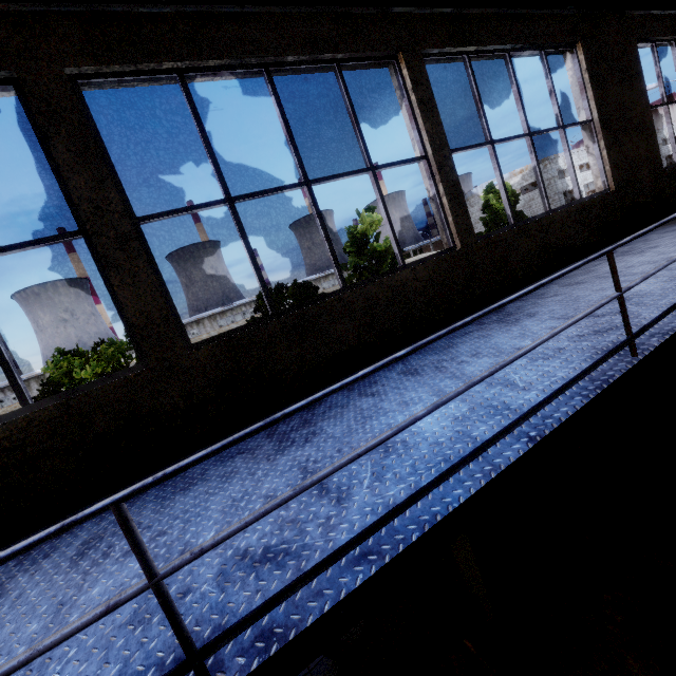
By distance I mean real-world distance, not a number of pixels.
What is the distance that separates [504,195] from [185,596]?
19.6 ft

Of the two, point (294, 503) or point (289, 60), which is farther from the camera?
point (289, 60)

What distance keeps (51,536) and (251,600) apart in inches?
30.4

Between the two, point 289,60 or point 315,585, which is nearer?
point 315,585

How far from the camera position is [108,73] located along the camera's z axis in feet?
10.2

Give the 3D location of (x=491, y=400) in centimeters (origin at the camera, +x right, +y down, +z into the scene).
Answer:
(97, 40, 213)

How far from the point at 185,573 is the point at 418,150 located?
5193 mm

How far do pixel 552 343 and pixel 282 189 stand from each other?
3.06 m

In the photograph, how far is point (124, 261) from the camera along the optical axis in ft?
10.0

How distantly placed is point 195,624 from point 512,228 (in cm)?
573

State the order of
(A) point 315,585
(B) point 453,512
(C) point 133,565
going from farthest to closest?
(C) point 133,565 → (B) point 453,512 → (A) point 315,585

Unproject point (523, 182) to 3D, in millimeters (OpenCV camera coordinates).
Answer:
(24166, -20310, 44062)

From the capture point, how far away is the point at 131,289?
121 inches

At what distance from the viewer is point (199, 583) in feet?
4.87

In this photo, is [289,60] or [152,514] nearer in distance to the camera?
[152,514]

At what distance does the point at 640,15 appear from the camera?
6.81 meters

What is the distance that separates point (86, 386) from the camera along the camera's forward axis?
9.78 ft

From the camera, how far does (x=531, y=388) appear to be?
2100mm

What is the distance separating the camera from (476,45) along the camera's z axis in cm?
492

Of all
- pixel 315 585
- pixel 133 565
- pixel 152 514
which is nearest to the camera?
pixel 315 585

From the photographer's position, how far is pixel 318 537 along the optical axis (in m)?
1.50

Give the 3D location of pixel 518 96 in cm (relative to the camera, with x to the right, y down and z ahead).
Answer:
(287, -384, 538)

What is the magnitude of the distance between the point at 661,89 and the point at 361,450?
10867mm
